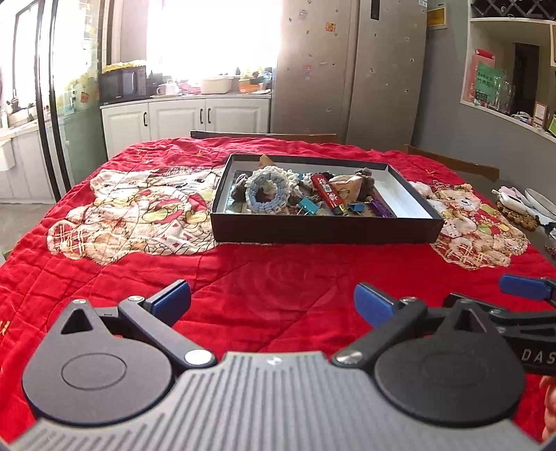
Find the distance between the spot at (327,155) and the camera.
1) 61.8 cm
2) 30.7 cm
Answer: 1
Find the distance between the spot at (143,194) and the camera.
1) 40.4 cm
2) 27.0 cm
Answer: 1
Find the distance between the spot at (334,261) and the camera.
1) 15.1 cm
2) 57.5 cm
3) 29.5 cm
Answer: 3
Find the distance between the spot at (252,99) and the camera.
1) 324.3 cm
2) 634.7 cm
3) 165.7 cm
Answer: 3
